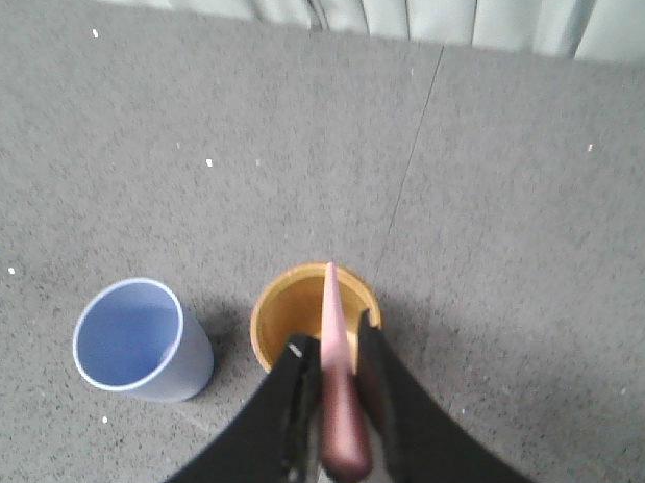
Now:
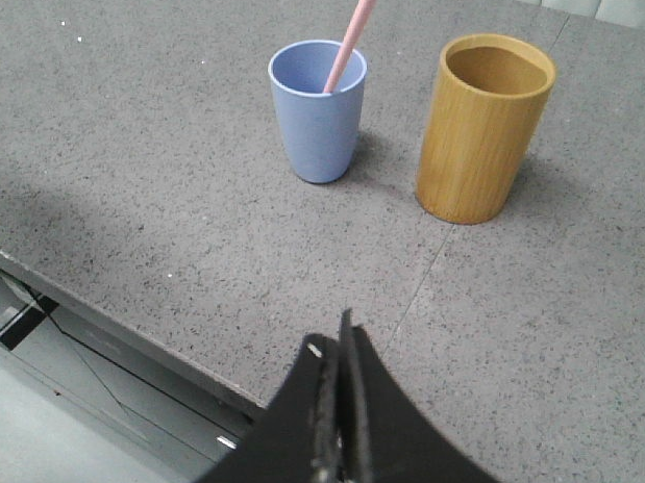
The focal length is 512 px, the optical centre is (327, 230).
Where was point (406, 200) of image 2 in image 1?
hidden
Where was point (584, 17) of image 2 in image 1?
[459, 47]
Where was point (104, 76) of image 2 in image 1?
out of view
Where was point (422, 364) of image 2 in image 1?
out of view
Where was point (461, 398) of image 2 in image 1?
out of view
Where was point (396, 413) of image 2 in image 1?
on the gripper
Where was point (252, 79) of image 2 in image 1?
[99, 246]
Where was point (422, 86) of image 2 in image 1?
[286, 211]
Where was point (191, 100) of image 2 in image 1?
[35, 298]
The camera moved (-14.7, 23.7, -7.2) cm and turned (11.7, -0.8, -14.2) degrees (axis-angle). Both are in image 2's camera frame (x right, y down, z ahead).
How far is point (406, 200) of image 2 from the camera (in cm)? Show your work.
Same point in image 1: hidden, so can't triangulate
Depth by eye: about 46.1 cm
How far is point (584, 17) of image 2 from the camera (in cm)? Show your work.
Same point in image 1: (459, 47)
Lens distortion: small
With the camera's turn undone = (459, 47) rotated by (-11.7, 0.8, 14.2) degrees = (488, 193)
Parallax in y = 193 - 17 = 176 px
Pixels from centre = 193 - 230 = -37 px
Depth = (focal length * move down - pixels from centre * move ahead) / parallax = (512 * 23.7 - (-37) * (-7.2)) / 176 = (12134.4 - 266.4) / 176 = 11868 / 176 = 67.4 cm
